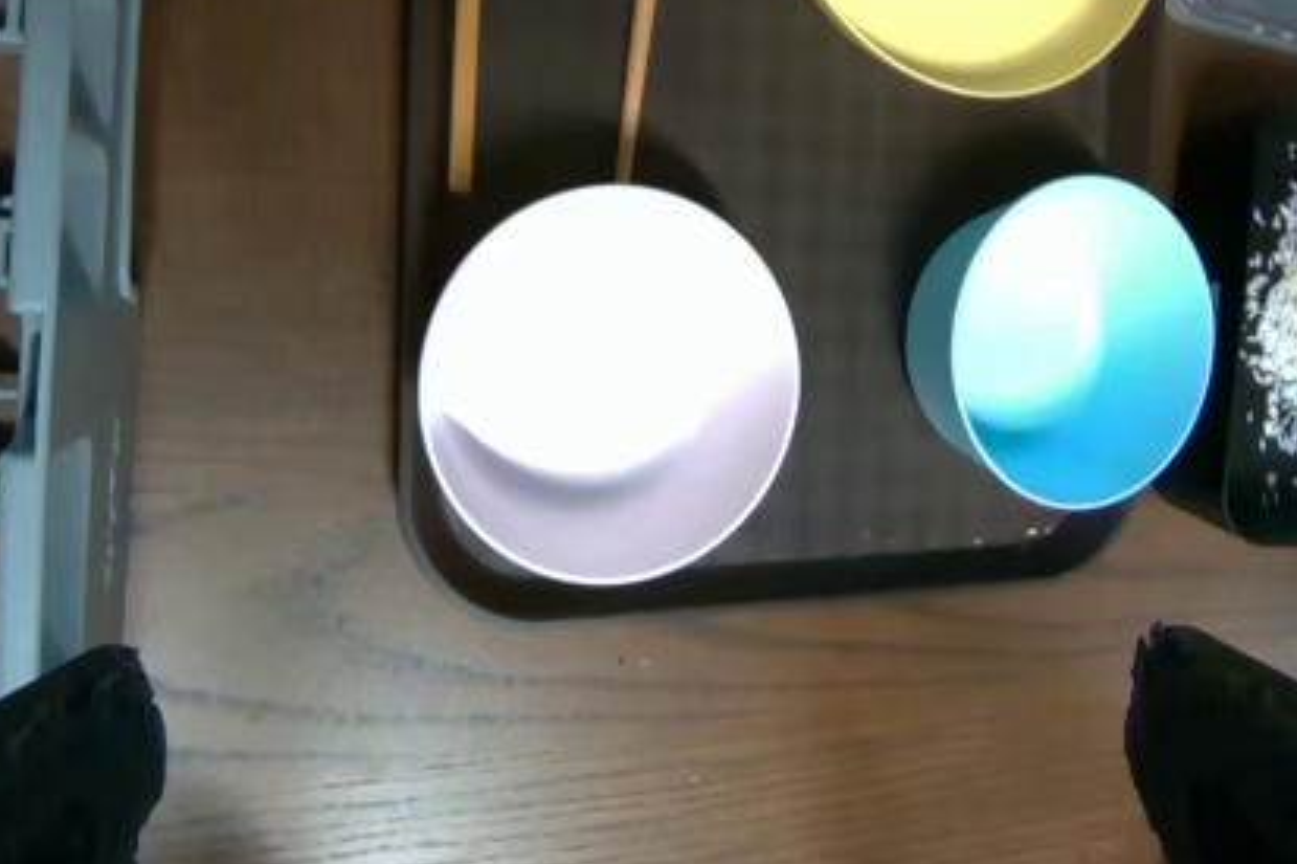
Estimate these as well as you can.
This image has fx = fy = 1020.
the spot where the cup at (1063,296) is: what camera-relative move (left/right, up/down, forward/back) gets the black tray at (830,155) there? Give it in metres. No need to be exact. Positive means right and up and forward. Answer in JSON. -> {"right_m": 0.10, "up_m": -0.05, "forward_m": 0.03}
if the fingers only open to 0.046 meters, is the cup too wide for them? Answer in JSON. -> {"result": true}
